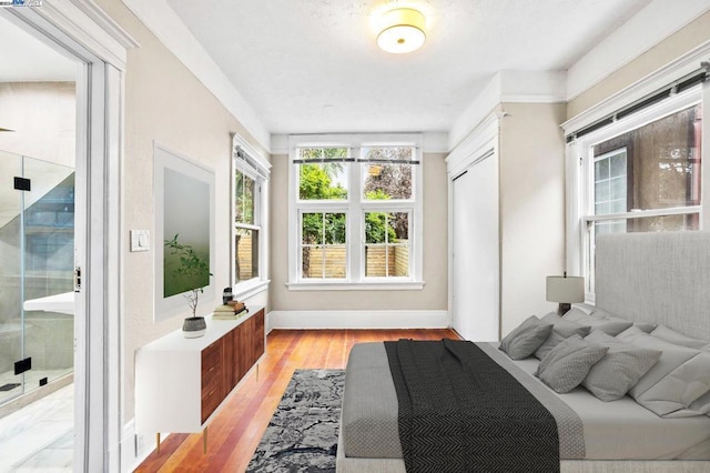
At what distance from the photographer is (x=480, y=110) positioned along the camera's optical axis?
13.8 ft

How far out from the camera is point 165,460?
7.51 feet

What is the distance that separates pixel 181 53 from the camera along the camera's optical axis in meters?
2.81

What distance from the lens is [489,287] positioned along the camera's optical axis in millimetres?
4062

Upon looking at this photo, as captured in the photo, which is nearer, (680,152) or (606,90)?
(680,152)

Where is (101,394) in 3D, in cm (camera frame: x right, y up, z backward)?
(-131, -81, -201)

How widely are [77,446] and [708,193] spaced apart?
367cm

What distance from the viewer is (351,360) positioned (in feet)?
8.67

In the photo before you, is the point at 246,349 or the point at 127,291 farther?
the point at 246,349

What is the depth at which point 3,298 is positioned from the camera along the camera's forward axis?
9.37 feet

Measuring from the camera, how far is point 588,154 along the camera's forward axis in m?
3.46

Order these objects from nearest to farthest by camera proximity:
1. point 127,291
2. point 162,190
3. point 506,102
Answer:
point 127,291
point 162,190
point 506,102

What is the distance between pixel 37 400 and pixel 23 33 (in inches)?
101

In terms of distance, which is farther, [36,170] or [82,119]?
[36,170]

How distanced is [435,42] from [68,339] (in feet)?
12.8

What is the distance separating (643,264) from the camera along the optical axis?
8.24ft

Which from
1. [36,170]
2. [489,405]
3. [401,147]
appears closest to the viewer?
[489,405]

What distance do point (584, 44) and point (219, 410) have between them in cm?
393

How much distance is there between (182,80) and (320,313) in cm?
375

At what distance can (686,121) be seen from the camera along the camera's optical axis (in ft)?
8.04

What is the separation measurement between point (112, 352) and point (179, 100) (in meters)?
1.77

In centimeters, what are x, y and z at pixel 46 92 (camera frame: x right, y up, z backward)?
(-243, 113, -307)

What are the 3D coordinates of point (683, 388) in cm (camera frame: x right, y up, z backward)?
(149, -69, -176)
